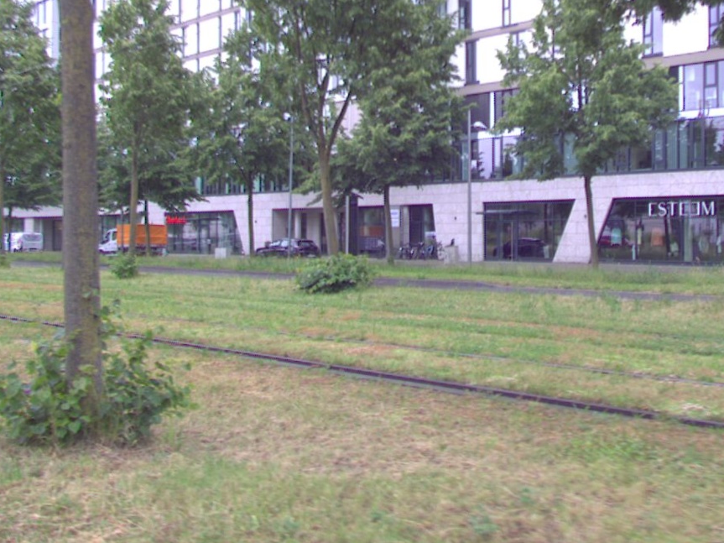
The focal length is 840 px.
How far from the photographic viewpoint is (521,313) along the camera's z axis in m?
15.7

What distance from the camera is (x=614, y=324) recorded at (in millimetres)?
13590

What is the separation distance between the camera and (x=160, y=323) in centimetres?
1456

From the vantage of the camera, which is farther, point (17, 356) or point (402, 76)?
point (402, 76)

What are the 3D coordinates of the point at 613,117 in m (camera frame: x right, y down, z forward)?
(8.13, -4.82, 26.10)

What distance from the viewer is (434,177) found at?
34.2 m

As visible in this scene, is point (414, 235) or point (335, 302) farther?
point (414, 235)

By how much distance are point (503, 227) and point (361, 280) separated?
28631mm

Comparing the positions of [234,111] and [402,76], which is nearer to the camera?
[402,76]

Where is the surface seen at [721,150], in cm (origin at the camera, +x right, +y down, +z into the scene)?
(1919, -622, 4280)

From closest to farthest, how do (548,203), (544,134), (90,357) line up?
(90,357) → (544,134) → (548,203)

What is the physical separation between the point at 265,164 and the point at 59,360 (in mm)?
31764

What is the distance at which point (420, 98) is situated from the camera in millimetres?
18399

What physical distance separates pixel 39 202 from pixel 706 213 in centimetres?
4760

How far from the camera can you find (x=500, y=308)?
55.2 feet

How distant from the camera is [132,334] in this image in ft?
42.3

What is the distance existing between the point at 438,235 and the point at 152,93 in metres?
27.8

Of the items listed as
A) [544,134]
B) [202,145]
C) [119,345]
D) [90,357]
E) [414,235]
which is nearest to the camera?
[90,357]

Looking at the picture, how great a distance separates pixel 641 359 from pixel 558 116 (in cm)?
1922

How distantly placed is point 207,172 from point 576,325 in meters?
30.5

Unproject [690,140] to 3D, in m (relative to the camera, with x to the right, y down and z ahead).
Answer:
(16.03, -6.17, 39.21)

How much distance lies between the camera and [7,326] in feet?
49.0

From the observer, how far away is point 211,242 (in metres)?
71.9
